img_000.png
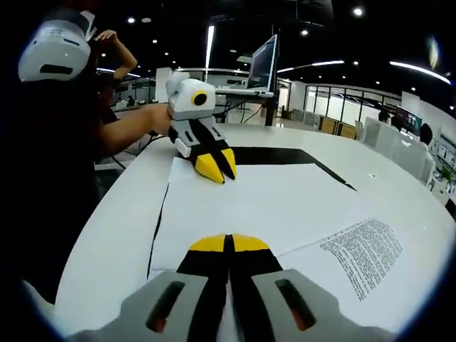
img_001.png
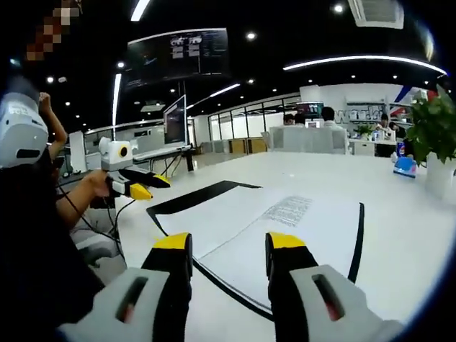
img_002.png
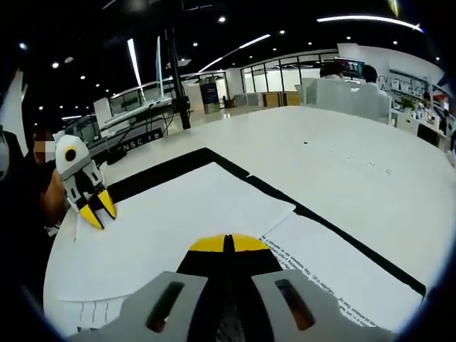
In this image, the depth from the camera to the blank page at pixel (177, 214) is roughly 17.1 cm.
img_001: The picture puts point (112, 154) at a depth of 26.1 cm.
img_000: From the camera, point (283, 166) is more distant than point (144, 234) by 16.0 cm.
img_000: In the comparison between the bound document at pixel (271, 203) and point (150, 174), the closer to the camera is the bound document at pixel (271, 203).
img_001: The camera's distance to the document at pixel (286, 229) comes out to 22.8 cm.
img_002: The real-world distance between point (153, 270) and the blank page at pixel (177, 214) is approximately 7.9 cm.
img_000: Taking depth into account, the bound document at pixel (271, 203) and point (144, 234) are 14.7 cm apart.
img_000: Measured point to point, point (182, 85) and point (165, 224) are 19.9 cm apart.
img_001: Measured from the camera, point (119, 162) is 28.5 cm away.
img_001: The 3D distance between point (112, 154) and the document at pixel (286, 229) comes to 38.0 cm.
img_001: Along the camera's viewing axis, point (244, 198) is 40.8 cm out.
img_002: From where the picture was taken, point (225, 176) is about 23.6 cm away.
